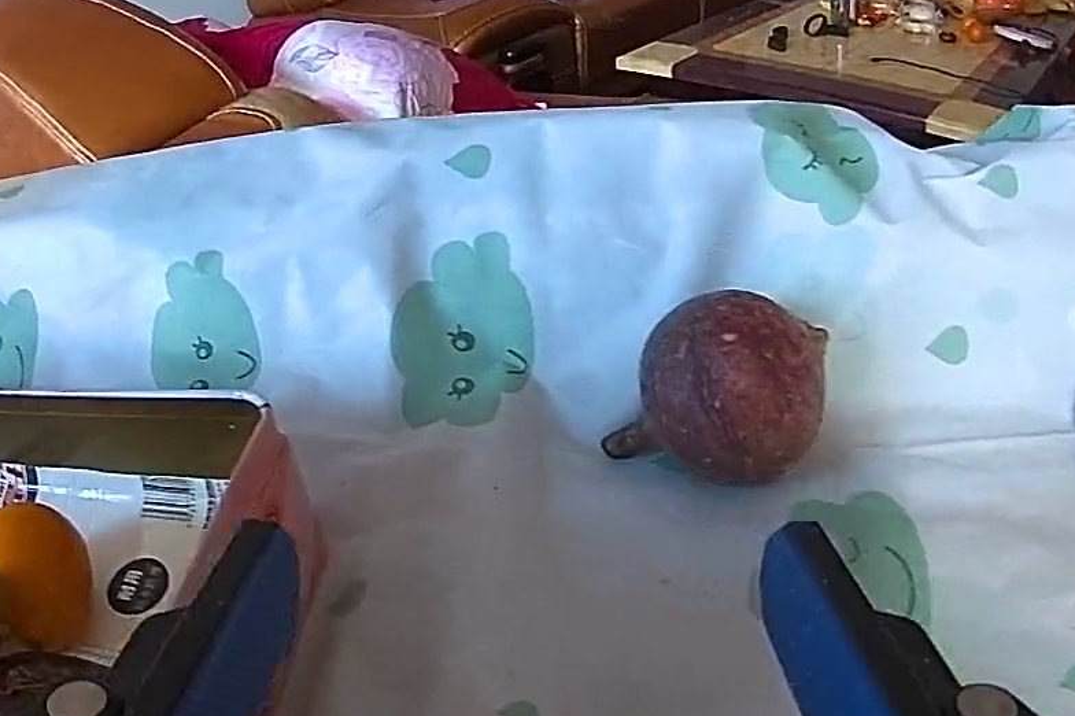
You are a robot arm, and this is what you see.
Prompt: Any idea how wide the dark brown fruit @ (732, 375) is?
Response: 47 millimeters.

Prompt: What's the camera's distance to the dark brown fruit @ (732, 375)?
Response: 194 millimeters.

